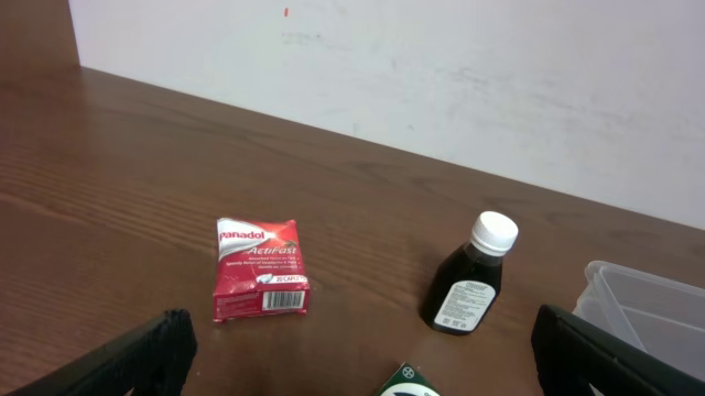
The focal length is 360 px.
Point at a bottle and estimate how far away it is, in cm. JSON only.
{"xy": [466, 286], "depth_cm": 27.6}
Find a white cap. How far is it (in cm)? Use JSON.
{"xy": [496, 230], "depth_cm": 25.5}
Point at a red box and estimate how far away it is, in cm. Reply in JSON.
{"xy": [262, 281], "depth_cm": 26.7}
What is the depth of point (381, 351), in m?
0.28
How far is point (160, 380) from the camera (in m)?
0.08
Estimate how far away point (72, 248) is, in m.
0.30
